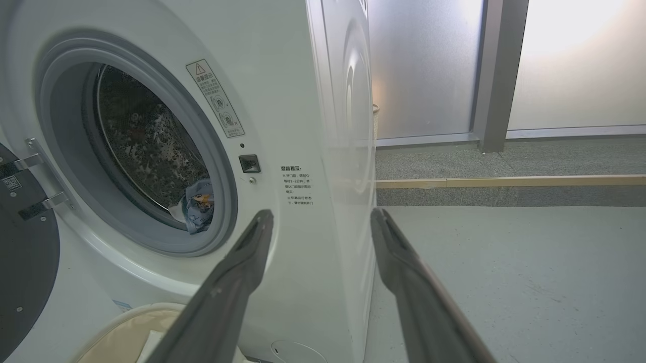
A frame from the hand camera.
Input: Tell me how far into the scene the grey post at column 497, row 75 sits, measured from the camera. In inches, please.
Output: 35.0 inches
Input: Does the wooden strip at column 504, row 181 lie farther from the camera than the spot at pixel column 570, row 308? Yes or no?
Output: Yes
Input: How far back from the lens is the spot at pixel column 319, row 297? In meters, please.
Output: 0.356 meters
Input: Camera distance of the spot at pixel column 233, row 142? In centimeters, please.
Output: 29.0 centimeters
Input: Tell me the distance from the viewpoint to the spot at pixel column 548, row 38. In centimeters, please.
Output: 85.9 centimeters
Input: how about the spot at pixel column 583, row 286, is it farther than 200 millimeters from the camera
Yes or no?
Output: Yes
